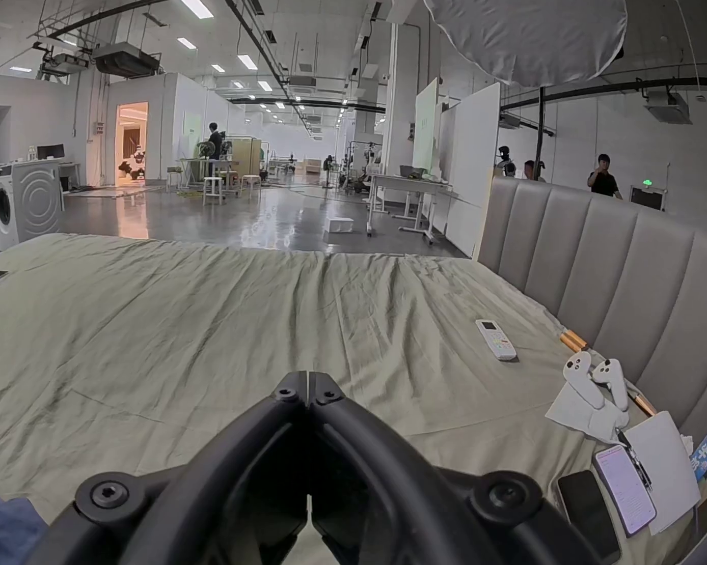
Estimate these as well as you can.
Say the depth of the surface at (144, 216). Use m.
3.31 m
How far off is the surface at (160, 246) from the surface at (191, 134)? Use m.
7.10 m
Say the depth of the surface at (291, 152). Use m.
6.53 m
